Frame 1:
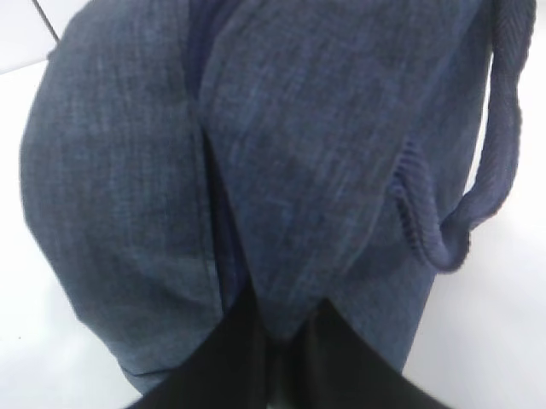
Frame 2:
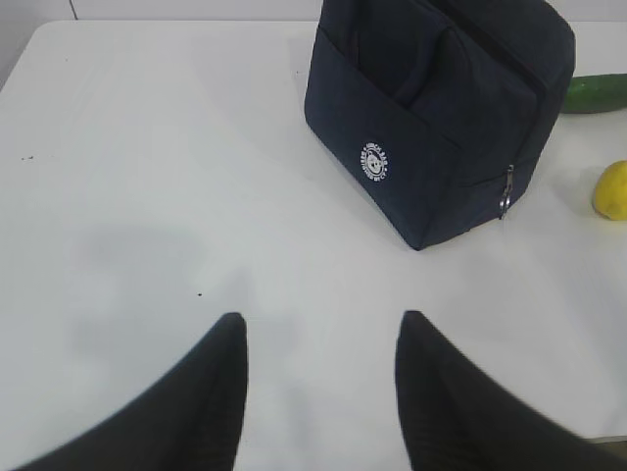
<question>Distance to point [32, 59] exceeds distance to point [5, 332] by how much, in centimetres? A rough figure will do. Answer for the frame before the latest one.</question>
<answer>17</answer>
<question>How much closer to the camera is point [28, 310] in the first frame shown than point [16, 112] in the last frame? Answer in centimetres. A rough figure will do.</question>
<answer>24</answer>
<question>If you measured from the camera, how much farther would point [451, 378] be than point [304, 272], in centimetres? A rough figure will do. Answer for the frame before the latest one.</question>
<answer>15</answer>
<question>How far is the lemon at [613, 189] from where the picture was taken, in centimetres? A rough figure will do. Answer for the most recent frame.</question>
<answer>46</answer>
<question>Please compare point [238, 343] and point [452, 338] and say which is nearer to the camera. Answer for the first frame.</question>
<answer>point [238, 343]</answer>
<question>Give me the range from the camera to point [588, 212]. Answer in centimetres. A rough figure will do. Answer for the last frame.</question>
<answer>48</answer>
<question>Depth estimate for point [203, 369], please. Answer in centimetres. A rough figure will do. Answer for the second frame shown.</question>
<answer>9</answer>
